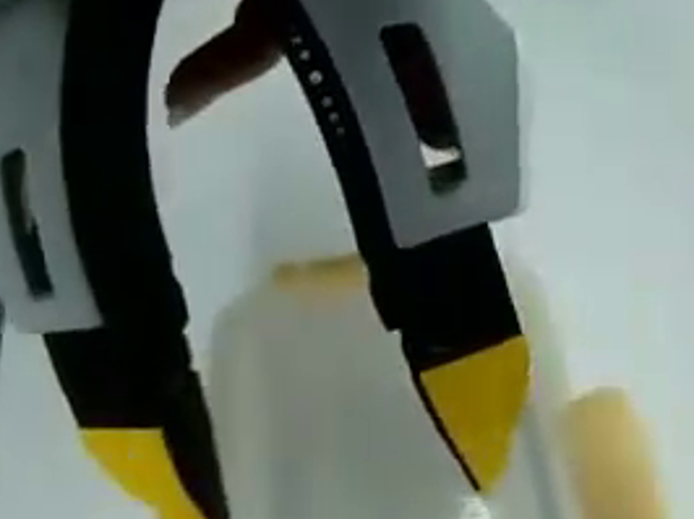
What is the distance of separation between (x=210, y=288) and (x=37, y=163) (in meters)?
0.198

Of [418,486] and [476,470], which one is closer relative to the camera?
[476,470]

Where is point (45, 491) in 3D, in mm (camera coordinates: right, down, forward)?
(-162, 111, 236)

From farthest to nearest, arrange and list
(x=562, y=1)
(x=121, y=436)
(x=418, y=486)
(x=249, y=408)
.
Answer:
(x=562, y=1) > (x=249, y=408) > (x=418, y=486) > (x=121, y=436)

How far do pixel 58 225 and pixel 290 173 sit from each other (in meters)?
0.224

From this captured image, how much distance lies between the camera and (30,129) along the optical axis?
0.257 ft

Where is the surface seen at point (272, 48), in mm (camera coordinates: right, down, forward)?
(-17, -43, 107)

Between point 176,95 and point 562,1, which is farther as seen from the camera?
point 562,1

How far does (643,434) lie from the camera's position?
0.635 feet

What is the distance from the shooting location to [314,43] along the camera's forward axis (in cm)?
7.6

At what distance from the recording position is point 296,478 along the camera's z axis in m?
0.216

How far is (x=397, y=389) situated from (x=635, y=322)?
110 millimetres

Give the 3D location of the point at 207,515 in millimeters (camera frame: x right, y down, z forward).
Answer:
(-35, 58, 117)

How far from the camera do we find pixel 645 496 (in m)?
0.180

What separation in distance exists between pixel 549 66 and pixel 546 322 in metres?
0.180

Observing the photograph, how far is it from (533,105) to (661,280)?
130 millimetres

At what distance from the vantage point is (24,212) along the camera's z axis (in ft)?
0.290

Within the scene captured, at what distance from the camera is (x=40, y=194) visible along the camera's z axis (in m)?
0.083

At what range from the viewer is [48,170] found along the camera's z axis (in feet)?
0.267

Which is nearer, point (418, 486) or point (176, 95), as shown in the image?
point (176, 95)

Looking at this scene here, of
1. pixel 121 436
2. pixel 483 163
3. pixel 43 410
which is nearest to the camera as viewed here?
pixel 483 163

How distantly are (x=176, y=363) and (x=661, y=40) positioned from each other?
1.225 feet

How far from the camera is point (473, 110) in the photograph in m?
0.078
